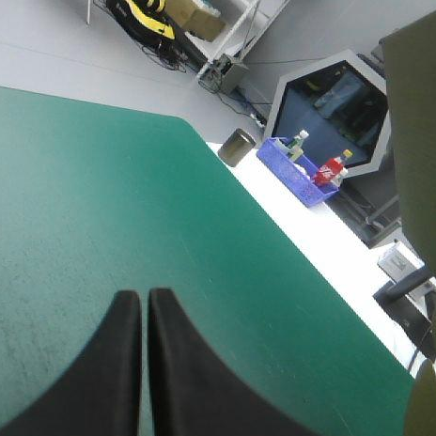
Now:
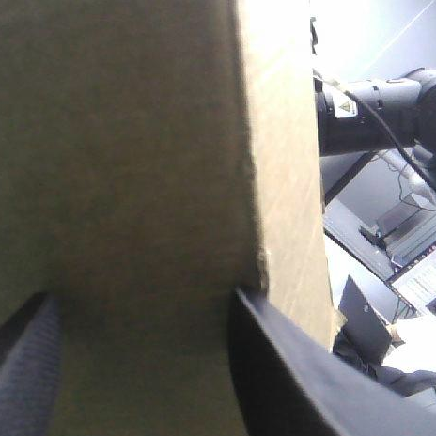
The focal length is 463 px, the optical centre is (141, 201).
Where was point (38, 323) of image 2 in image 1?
on the gripper
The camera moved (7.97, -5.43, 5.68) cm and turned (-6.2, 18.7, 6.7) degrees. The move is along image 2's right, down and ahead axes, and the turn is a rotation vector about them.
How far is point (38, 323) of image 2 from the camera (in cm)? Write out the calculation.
Same point in image 1: it moves with the camera, so can't triangulate
Estimated depth ~ 9.8 cm
